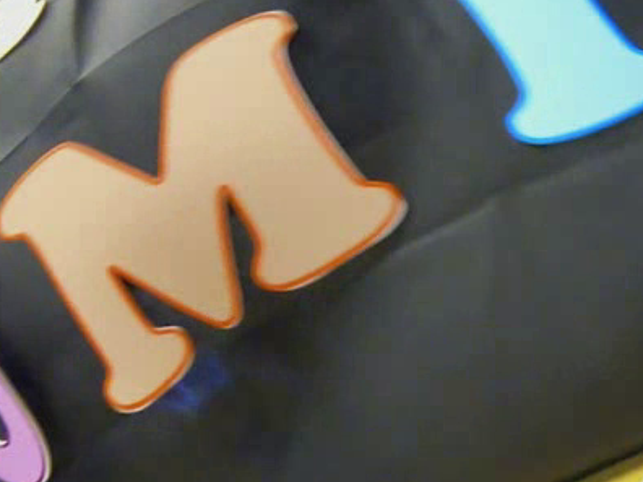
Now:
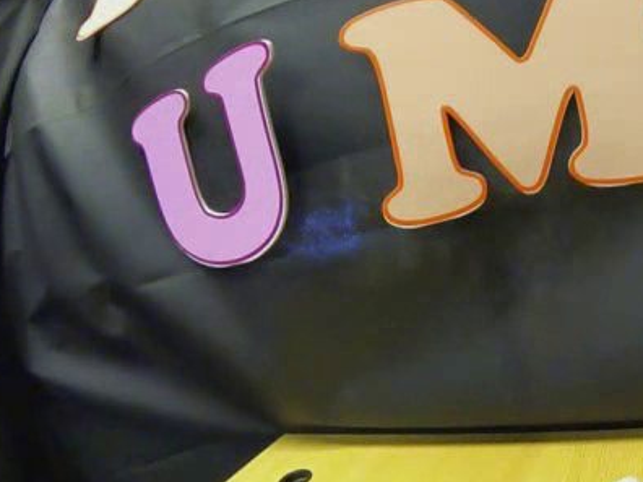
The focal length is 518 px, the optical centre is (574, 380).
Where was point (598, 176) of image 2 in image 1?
[291, 276]
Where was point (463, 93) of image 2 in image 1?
[118, 244]
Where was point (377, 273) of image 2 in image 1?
[147, 457]
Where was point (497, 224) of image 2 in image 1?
[225, 366]
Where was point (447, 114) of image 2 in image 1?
[115, 274]
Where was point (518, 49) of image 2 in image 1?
[153, 169]
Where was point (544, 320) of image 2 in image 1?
[320, 447]
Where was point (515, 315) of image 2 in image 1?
[291, 452]
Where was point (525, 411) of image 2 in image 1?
out of view
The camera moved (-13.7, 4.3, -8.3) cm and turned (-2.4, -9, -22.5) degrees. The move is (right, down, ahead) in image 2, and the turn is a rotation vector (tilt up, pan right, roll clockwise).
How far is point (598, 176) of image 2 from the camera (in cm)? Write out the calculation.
Same point in image 1: (291, 276)
Lens distortion: too large to triangulate
Estimated depth ≈ 46.7 cm
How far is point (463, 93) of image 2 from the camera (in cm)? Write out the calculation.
Same point in image 1: (118, 244)
Lens distortion: too large to triangulate
Estimated depth ≈ 42.6 cm
